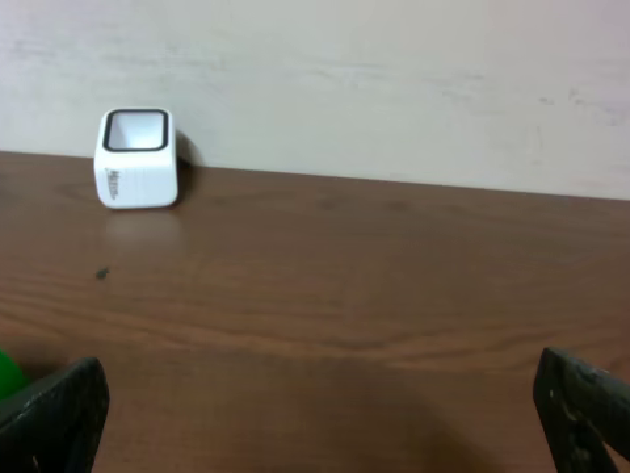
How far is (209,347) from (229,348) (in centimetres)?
1.5

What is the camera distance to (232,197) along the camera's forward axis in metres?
0.545

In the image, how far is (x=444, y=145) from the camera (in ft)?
1.941

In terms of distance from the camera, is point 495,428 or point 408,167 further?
point 408,167

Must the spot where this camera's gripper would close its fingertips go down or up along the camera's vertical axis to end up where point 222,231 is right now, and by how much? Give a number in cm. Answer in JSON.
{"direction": "up", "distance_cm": 4.0}

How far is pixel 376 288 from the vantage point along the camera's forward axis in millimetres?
401

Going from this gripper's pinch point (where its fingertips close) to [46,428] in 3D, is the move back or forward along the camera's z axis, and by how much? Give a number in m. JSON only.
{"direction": "back", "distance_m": 0.019}

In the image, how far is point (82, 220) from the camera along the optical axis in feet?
1.547

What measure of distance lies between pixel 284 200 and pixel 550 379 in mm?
473

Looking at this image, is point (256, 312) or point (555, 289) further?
point (555, 289)

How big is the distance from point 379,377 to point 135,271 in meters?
0.243

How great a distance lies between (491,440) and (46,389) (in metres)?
0.274

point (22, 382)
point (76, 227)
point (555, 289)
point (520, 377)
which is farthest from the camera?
point (76, 227)

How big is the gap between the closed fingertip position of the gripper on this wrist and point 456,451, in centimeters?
21.5

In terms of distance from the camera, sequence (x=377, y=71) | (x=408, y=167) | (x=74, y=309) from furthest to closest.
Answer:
(x=408, y=167) > (x=377, y=71) > (x=74, y=309)

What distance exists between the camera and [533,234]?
51.0cm

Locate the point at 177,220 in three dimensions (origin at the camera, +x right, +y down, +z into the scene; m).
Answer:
(-0.157, -0.019, 0.486)

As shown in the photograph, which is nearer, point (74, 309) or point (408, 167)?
point (74, 309)

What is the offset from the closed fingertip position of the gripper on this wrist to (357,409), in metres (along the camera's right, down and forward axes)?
(0.029, 0.082, 0.192)

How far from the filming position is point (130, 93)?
1.902 ft

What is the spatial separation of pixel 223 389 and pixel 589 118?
569mm

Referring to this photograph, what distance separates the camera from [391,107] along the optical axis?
0.569 metres

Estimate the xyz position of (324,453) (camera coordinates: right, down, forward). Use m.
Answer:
(0.006, 0.132, 0.258)

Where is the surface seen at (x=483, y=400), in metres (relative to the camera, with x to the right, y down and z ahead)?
(0.118, 0.115, 0.299)

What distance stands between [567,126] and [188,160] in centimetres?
52.9

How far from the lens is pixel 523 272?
1.442 ft

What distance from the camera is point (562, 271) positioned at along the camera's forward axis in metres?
0.447
